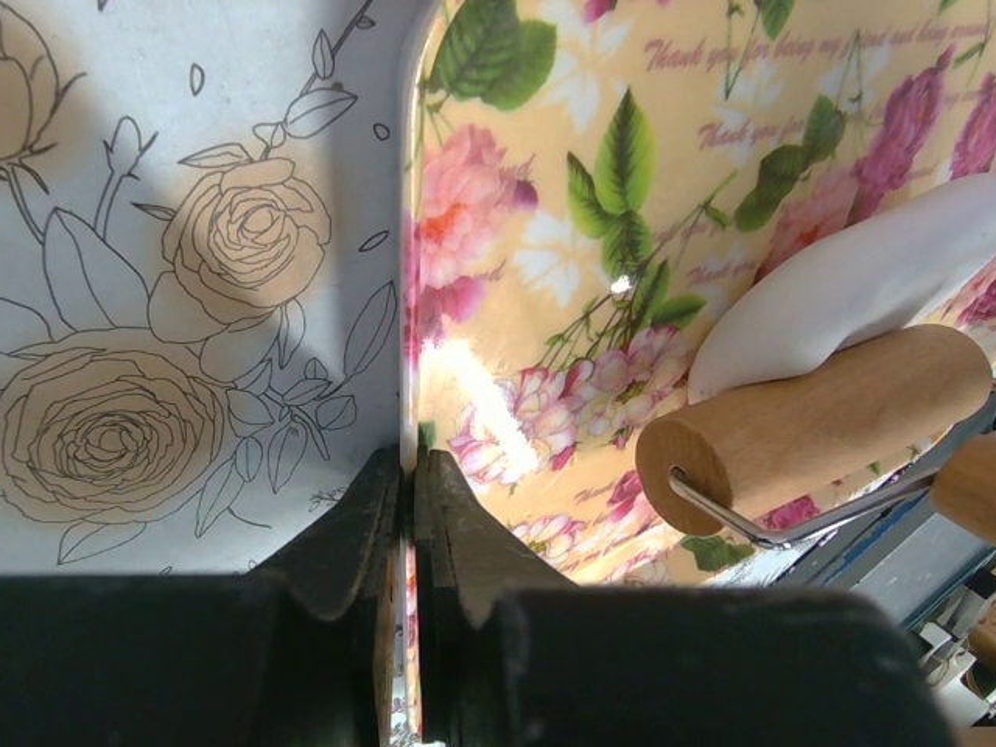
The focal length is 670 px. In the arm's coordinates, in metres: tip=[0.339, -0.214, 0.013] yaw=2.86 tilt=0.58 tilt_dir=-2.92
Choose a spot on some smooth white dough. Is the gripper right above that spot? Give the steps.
Smooth white dough: pixel (883, 271)
Spot straight below the gripper: (407, 459)
Offset right in the picture ≈ 0.121 m
Offset up in the picture ≈ 0.029 m
Picture right, in the arm's axes = (cos(yaw), sin(yaw)) = (cos(2.86), sin(2.86)) = (-0.961, 0.278)
Picture up, in the arm's axes = (-sin(yaw), cos(yaw)) = (-0.278, -0.961)
Move = offset right * picture right + offset up * picture up = 0.121 * (-0.961, 0.278) + 0.029 * (-0.278, -0.961) = (-0.124, 0.006) m
Target = tip + move = (0.339, -0.214) + (-0.124, 0.006) = (0.215, -0.208) m
Distance to move = sqrt((-0.124)^2 + 0.006^2) = 0.124 m
Lined up (within 0.02 m)? 0.124 >= 0.02, so no
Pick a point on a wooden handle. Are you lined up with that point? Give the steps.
Wooden handle: pixel (778, 436)
Spot straight below the gripper: (407, 459)
Offset right in the picture ≈ 0.080 m
Offset up in the picture ≈ -0.001 m
Picture right, in the arm's axes = (cos(yaw), sin(yaw)) = (cos(2.86), sin(2.86)) = (-0.961, 0.278)
Picture up, in the arm's axes = (-sin(yaw), cos(yaw)) = (-0.278, -0.961)
Move = offset right * picture right + offset up * picture up = 0.080 * (-0.961, 0.278) + (-0.001) * (-0.278, -0.961) = (-0.077, 0.023) m
Target = tip + move = (0.339, -0.214) + (-0.077, 0.023) = (0.262, -0.191) m
Distance to move = sqrt((-0.077)^2 + 0.023^2) = 0.080 m
Lined up (within 0.02 m)? 0.080 >= 0.02, so no
